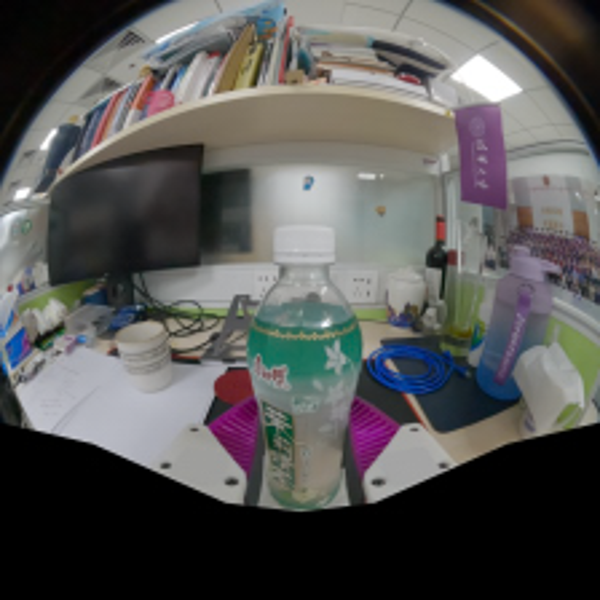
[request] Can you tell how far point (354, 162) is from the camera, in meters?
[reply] 0.513m
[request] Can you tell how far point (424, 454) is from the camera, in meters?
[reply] 0.069m
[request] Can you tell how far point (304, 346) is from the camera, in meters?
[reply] 0.090m
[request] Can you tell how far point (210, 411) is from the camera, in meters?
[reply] 0.263m
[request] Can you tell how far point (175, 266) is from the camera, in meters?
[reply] 0.515m
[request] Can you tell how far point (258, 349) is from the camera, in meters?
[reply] 0.098m
